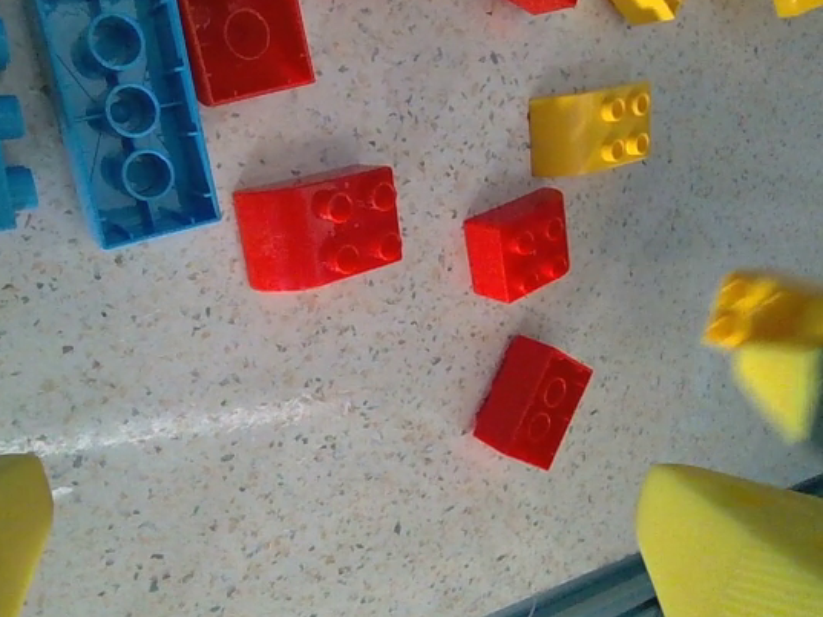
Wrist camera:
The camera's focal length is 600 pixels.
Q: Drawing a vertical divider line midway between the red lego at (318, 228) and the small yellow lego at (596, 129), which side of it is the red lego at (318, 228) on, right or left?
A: left
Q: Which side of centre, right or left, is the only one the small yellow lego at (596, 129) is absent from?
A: left
